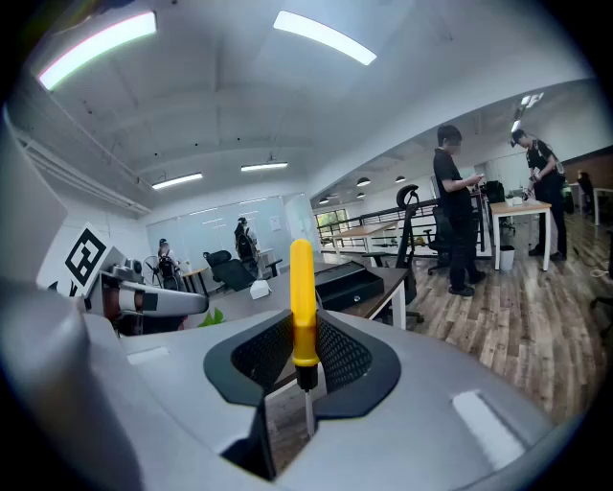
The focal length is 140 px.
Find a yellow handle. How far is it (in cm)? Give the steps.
Location: (301, 253)
Edges: (291, 303), (315, 302)
Span in the image = √((315 - 291)² + (303 - 302)²) = 24 px
Physical span ≈ 1.8 cm
Distance from the camera = focal length · physical span / span in the image = 140 · 1.8 / 24 = 10.5 cm
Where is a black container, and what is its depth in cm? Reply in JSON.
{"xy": [343, 285], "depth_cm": 58.7}
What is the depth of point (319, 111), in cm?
277.6
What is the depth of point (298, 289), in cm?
10.8
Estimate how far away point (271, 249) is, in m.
4.011
